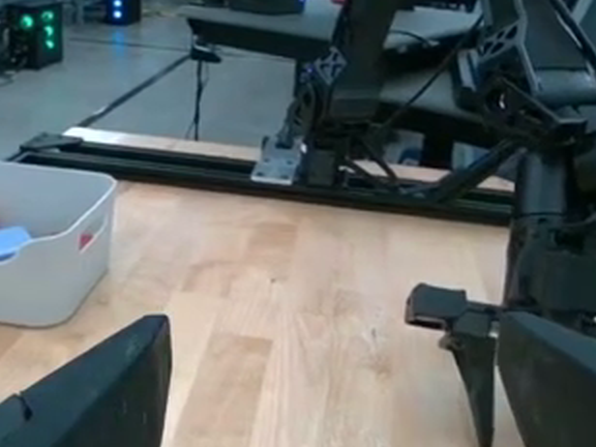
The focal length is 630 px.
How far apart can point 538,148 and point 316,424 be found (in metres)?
0.234

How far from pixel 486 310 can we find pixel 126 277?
0.312m

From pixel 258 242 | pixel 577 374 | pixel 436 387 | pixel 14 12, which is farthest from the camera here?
pixel 14 12

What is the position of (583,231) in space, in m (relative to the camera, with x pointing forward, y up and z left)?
(0.384, -0.005, -0.172)

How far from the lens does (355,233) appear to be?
2.257 feet

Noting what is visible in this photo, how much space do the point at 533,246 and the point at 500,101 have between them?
107 millimetres

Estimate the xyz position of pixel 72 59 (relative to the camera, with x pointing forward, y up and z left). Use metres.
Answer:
(5.040, 1.342, 1.842)

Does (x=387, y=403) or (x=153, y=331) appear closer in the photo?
(x=153, y=331)

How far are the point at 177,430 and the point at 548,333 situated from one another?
341 mm

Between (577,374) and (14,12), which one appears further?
(14,12)

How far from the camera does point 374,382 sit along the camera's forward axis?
0.460 m

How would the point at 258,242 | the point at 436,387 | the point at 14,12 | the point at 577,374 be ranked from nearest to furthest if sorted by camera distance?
1. the point at 577,374
2. the point at 436,387
3. the point at 258,242
4. the point at 14,12

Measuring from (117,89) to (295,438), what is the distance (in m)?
4.241

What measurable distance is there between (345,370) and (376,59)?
352mm

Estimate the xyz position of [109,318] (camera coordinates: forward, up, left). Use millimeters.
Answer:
(499, -76, 152)

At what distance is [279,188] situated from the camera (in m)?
0.753

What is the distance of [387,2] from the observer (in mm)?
623

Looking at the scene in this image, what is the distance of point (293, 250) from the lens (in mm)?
635

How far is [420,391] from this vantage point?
0.456 meters

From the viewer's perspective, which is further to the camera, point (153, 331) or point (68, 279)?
point (68, 279)

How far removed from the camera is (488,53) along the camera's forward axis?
445 mm

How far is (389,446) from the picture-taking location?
0.402 metres

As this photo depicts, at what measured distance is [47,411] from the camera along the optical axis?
2.75 inches
